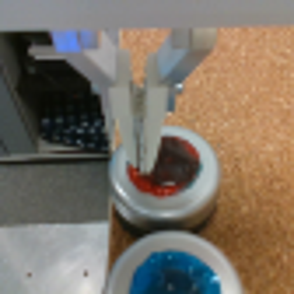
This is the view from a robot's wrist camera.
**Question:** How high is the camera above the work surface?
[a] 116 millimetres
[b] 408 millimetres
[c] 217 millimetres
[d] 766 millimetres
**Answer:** [c]

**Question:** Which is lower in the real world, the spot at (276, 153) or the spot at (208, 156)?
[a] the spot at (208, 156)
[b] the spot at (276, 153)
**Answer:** [b]

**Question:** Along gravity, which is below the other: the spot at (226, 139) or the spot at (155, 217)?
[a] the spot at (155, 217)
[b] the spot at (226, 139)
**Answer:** [b]

